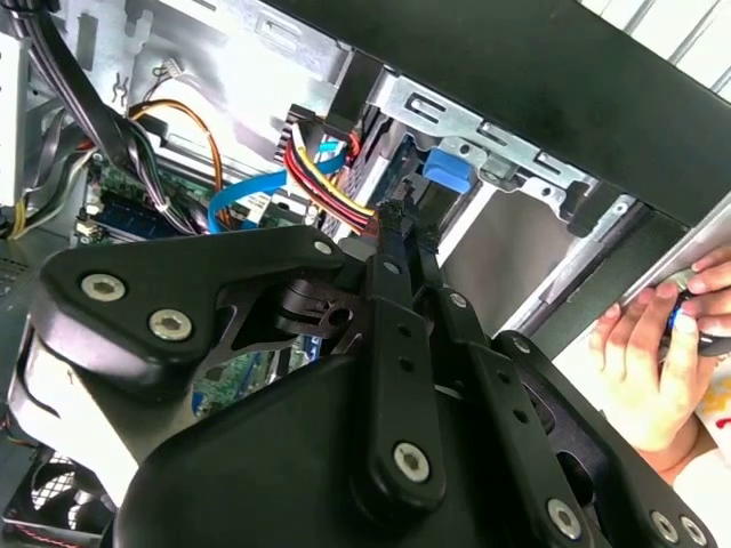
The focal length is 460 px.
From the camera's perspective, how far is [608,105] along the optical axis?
13.3 cm

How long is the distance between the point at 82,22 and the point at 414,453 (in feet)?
0.83

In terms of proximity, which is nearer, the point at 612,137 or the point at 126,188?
the point at 612,137

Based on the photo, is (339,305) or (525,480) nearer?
(525,480)

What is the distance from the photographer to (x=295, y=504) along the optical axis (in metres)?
0.06

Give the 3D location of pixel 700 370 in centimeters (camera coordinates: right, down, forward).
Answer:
(28.9, 8.5, 38.3)

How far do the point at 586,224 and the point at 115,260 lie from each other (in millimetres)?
147

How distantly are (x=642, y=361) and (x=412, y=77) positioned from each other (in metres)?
0.36

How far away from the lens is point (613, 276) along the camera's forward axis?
0.17m

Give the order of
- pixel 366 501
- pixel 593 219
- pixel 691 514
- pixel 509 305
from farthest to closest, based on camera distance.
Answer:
1. pixel 509 305
2. pixel 593 219
3. pixel 691 514
4. pixel 366 501

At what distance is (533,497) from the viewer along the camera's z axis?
0.07 meters

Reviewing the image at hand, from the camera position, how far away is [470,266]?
0.935ft

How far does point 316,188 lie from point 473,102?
6.0 cm

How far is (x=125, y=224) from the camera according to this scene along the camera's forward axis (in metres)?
0.30

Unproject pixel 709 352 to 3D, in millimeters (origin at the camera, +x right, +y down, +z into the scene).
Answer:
(283, 66, 367)

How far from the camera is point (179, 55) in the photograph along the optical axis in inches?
11.00

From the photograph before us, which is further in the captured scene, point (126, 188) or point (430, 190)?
point (126, 188)

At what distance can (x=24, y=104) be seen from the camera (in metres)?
0.14

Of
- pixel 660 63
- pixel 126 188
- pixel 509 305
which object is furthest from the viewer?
pixel 126 188

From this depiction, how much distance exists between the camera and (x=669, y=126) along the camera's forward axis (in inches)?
5.36

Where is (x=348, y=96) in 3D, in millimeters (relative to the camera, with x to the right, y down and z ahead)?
(-4, -52, 134)

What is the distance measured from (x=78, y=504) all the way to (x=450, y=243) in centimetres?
34.8

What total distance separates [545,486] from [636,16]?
0.31 m
